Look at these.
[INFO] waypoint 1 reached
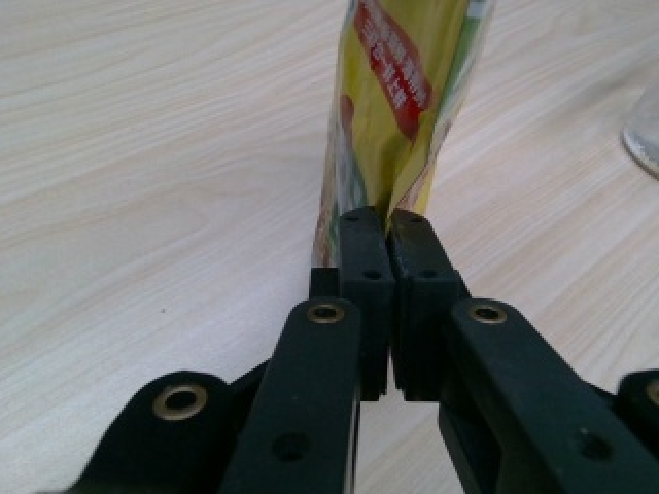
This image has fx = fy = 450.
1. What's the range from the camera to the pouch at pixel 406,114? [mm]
~100 mm
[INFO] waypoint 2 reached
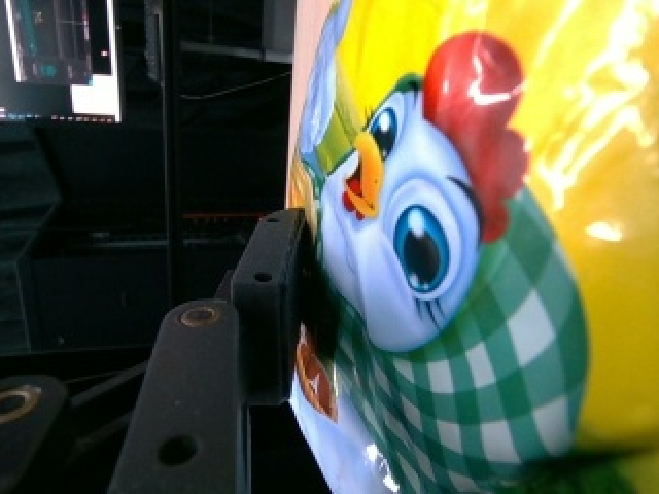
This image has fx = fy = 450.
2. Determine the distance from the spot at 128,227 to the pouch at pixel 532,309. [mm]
~1874 mm
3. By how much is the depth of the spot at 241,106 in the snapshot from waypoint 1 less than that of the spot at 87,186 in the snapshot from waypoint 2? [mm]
1498 mm
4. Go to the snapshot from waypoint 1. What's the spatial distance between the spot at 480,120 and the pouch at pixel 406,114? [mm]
~192 mm
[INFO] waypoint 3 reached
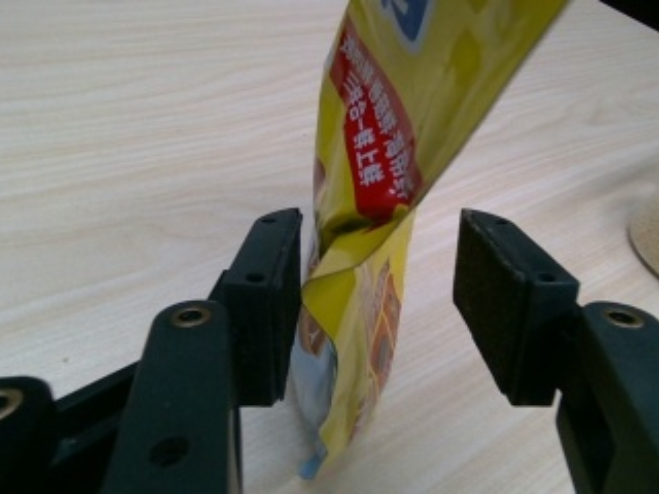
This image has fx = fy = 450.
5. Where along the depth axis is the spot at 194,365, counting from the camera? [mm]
~63 mm
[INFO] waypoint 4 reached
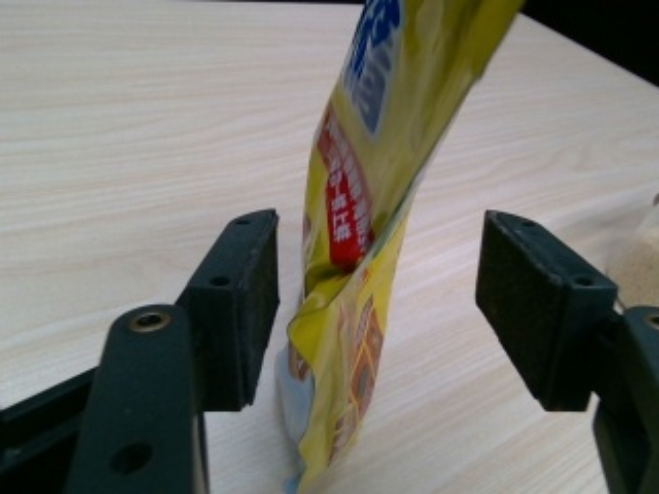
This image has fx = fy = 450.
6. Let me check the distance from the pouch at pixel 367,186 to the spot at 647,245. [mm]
~225 mm
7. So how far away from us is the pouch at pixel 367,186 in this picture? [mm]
~80 mm
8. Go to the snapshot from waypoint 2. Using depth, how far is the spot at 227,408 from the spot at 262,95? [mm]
~1874 mm
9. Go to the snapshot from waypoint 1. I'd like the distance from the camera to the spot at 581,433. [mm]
~50 mm
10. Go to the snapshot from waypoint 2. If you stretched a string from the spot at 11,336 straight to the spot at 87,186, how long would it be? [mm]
~948 mm
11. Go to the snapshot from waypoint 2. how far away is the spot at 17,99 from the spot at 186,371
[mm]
~1772 mm
